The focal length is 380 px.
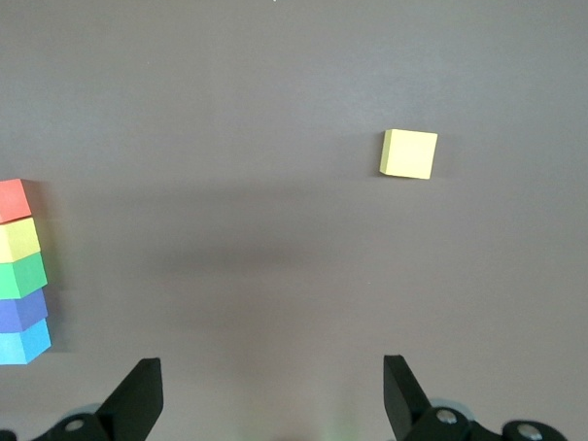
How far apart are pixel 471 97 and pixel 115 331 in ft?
2.31

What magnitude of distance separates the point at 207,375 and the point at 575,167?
27.28 inches

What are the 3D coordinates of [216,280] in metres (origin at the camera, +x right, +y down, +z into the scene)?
(-0.132, 0.101, 0.637)

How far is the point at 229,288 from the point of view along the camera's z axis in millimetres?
638

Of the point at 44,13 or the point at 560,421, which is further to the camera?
the point at 560,421

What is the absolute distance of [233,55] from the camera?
55.7 cm

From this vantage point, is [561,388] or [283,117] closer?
[283,117]

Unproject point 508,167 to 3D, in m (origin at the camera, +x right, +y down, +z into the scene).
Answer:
(0.323, -0.080, 0.560)

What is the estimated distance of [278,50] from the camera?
551 mm

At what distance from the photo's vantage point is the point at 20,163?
617 mm

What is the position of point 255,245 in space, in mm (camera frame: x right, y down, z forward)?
(-64, 41, 618)

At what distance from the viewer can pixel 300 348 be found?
25.67 inches

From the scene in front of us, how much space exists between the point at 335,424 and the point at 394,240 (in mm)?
362

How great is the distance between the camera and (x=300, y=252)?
0.61m

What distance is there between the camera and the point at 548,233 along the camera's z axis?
1.892 feet

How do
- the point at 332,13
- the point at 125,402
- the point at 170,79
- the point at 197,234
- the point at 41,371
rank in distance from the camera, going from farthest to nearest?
the point at 41,371 > the point at 197,234 > the point at 170,79 > the point at 332,13 > the point at 125,402

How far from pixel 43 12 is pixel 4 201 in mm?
291

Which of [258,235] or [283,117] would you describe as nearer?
[283,117]

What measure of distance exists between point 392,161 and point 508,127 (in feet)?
0.63

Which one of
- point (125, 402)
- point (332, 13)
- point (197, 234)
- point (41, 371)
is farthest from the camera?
point (41, 371)

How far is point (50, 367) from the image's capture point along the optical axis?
70.0cm

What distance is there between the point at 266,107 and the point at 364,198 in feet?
0.67

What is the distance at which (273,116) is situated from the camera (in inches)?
22.50
